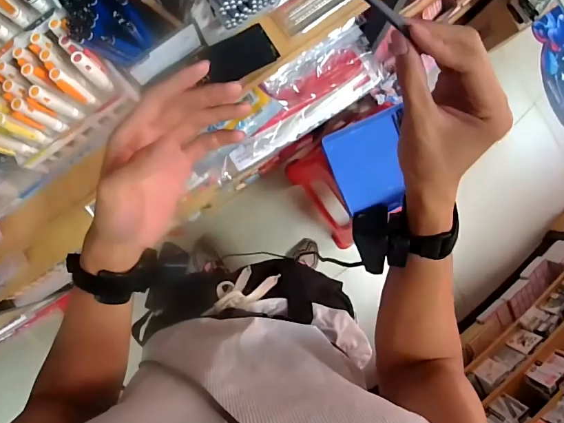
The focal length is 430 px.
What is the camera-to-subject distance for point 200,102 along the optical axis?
0.305 metres

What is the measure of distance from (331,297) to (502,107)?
41.6 cm

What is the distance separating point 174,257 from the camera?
38.3 cm

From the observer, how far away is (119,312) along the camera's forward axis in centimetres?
36.8

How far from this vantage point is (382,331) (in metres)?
0.426

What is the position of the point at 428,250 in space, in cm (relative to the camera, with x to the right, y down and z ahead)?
(12.1, 3.4, 33.5)

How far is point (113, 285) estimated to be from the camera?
0.356 m

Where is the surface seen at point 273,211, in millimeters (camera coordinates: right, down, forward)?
(-29, -1, 1508)

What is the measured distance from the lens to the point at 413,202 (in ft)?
1.022

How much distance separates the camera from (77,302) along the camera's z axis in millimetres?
358

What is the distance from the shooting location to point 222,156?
26.10 inches

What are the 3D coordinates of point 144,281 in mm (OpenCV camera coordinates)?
(-125, 67, 379)

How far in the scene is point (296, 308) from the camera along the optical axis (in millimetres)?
540
